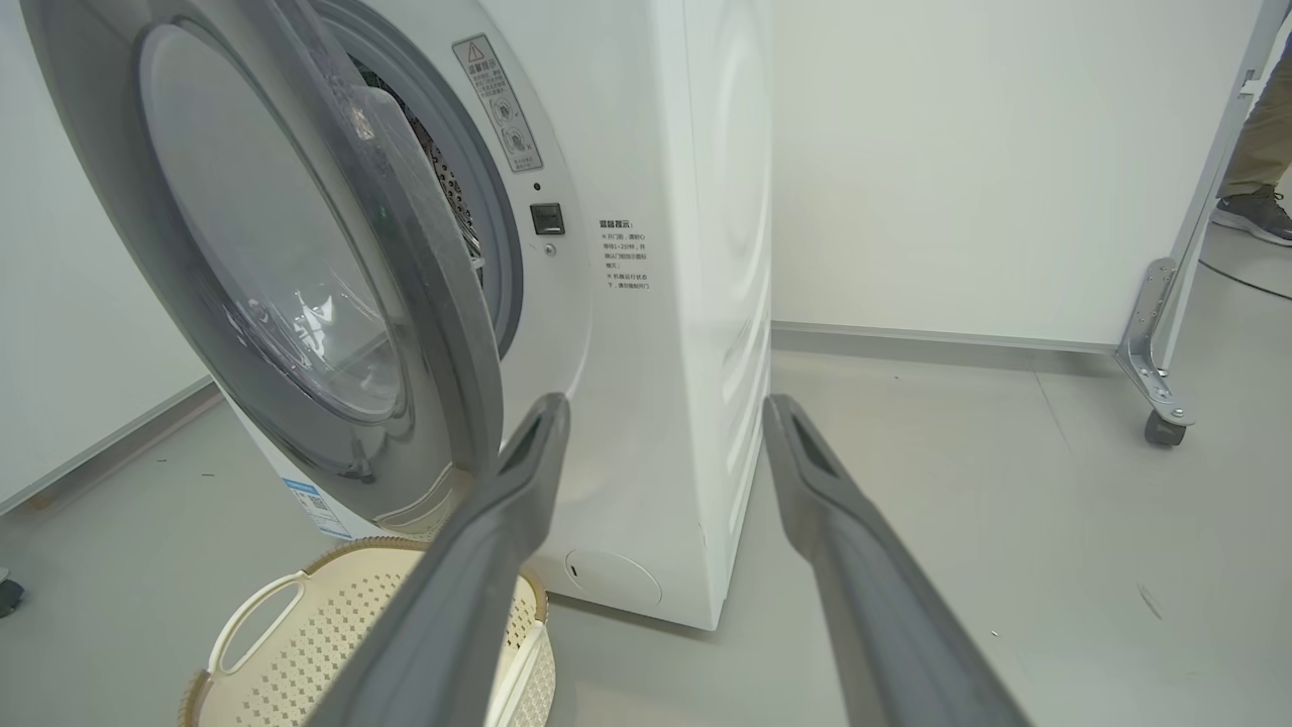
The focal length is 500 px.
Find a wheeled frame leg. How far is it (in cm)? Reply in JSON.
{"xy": [1168, 420], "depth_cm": 67.7}
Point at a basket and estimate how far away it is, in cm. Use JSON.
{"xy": [262, 693], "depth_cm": 45.2}
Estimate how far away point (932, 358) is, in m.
0.967
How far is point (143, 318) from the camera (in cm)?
98.0
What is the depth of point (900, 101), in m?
0.690
